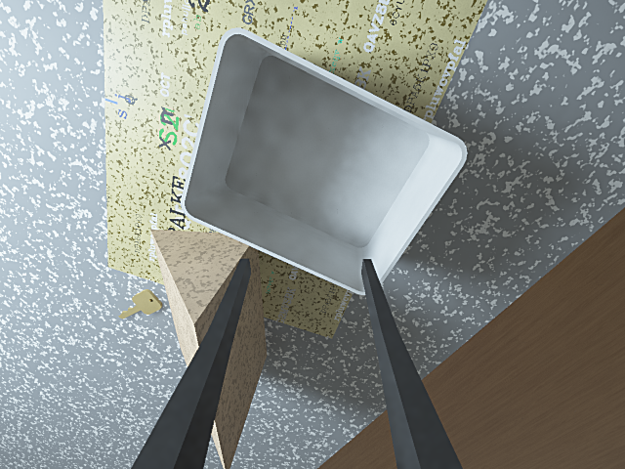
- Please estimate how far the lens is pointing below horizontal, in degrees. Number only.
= 65
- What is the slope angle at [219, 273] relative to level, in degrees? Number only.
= 90
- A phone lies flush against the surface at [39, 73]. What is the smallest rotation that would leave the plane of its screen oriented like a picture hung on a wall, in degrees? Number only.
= 90
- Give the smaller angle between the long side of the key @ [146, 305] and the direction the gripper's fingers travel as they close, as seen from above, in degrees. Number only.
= 31
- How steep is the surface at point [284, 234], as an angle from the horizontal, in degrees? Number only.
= 90
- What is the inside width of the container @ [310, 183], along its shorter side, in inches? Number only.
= 4.2
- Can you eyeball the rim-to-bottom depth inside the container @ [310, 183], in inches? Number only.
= 2.6
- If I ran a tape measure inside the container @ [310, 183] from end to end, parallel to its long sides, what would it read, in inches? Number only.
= 5.3
